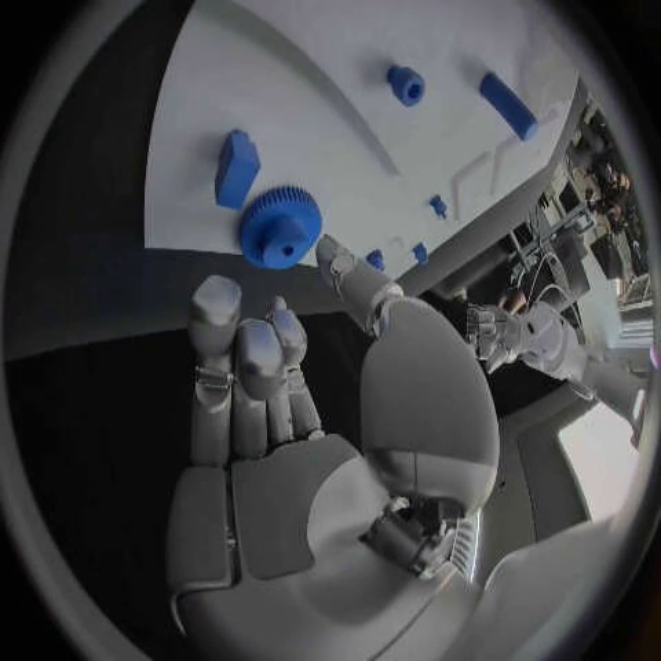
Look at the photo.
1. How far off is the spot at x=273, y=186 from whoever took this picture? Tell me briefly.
About 10.0 centimeters.
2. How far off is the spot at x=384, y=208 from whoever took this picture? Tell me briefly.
About 15.9 centimeters.
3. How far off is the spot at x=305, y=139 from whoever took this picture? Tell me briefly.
About 8.1 centimeters.
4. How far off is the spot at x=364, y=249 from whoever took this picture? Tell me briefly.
About 21.4 centimeters.
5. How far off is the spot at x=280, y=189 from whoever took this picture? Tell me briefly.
About 10.2 centimeters.
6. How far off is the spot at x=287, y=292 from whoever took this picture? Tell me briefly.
About 24.3 centimeters.
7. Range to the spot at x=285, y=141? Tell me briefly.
Close to 7.8 centimeters.
